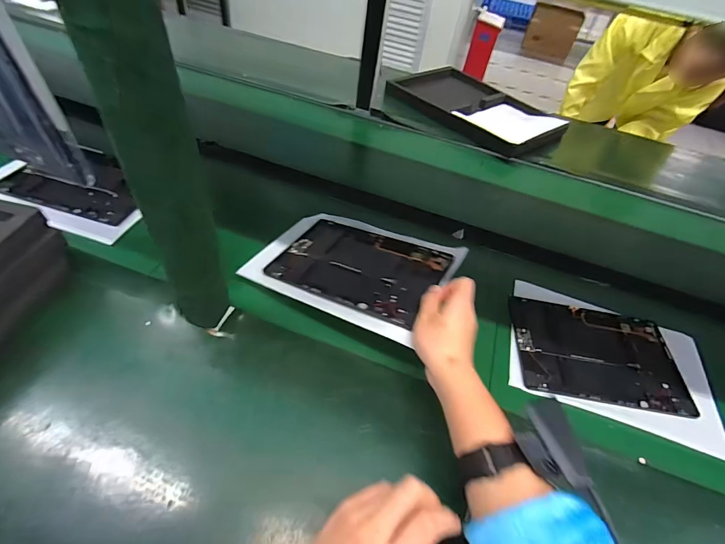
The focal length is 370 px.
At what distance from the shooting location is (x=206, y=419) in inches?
16.50

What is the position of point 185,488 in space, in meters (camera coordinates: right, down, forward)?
(-0.180, 0.220, 0.376)

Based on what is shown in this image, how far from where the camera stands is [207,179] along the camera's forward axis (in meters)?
0.674

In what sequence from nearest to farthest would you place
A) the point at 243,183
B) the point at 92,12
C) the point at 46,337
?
the point at 92,12, the point at 46,337, the point at 243,183

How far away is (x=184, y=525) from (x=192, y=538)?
1.4cm

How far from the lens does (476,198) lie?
3.576 ft

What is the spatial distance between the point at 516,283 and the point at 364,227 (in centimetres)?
27.5

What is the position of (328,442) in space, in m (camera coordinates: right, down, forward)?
(-0.040, 0.197, 0.430)

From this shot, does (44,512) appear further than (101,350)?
No

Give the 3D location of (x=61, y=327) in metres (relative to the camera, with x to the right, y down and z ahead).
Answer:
(-0.396, 0.073, 0.486)

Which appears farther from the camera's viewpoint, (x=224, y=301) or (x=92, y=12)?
(x=224, y=301)

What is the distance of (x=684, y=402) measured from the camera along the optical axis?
517 millimetres

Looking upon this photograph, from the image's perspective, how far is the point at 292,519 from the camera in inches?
15.18

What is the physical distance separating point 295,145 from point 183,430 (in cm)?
84.6

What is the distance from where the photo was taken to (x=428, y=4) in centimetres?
236.3

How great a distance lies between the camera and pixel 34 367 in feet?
1.474

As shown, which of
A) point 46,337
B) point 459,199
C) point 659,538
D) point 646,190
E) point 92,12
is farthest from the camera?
point 646,190

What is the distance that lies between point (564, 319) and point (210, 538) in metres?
0.552

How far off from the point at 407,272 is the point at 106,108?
379mm

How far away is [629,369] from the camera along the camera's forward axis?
1.798ft

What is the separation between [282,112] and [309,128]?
83 mm

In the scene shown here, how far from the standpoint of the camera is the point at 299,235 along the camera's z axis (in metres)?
0.600

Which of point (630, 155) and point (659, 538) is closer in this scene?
point (659, 538)
